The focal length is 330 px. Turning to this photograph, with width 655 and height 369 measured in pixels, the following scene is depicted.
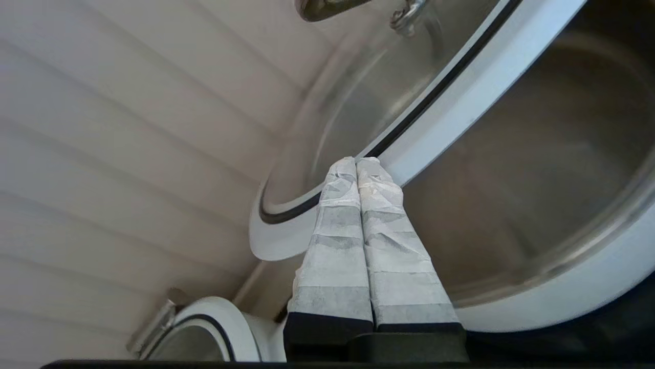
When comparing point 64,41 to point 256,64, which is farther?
point 256,64

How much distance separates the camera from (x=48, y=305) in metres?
0.421

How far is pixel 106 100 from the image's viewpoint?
36.1 cm

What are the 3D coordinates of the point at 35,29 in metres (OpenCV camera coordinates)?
(-0.278, -0.151, 0.314)

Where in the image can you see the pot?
(563, 307)

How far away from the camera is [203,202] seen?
1.505 feet

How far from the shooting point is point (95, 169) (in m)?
0.383

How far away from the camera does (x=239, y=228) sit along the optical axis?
1.645ft

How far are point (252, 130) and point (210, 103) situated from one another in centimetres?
6.4

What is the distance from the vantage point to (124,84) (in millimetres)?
363

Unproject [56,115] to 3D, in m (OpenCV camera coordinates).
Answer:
(-0.287, -0.077, 0.347)

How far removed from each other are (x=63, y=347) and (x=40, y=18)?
1.354 ft

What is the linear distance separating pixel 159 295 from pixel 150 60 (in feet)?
1.069

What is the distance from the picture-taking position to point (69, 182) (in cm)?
37.7

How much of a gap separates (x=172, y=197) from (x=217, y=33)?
21.3 centimetres

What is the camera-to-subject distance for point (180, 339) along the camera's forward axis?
16.81 inches

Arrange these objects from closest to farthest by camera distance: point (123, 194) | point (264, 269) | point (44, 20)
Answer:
1. point (44, 20)
2. point (123, 194)
3. point (264, 269)
